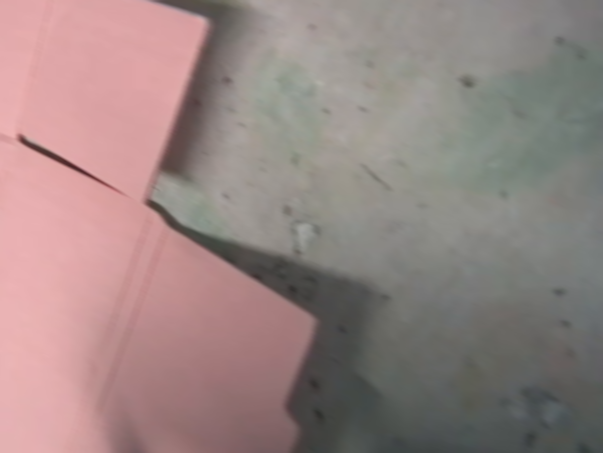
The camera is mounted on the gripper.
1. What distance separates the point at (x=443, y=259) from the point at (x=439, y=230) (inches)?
0.2 inches.
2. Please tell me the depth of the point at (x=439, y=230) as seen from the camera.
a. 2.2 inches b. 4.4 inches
b.
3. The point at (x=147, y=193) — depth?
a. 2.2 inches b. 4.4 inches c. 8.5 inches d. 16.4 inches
b.
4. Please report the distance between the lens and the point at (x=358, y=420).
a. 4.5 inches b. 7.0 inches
a.
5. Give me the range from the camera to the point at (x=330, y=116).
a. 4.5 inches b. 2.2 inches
a.
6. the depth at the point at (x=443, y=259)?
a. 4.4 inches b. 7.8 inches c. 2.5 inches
a.
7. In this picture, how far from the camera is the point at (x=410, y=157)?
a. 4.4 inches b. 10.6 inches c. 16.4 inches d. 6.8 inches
a.
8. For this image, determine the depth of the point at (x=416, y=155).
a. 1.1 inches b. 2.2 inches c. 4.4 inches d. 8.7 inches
c.
